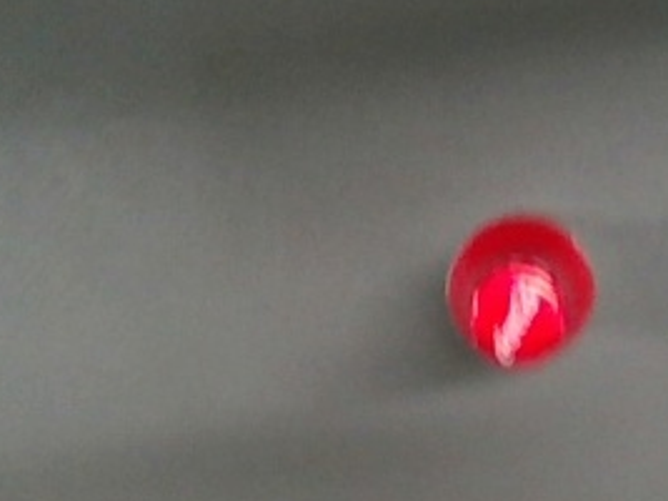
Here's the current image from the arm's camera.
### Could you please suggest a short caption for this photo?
Red round object on grey surface

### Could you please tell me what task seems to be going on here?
The task isn't clear from this view, though the camera may be approaching the red, cup-like object to pick it up.

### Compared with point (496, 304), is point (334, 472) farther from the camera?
Yes

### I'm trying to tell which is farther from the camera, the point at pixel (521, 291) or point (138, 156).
Point (138, 156)

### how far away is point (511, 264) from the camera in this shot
About 0.266 meters

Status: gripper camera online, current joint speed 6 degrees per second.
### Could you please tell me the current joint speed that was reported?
The reported joint speed is 6 degrees per second.

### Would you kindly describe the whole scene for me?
A round, red, cup-like object is seen from above on a plain grey surface, towards the right of the view. Its inside has a bright, shiny highlight, and there are soft shadows on the surface. The image is somewhat blurry, and the rest of the surface looks empty.

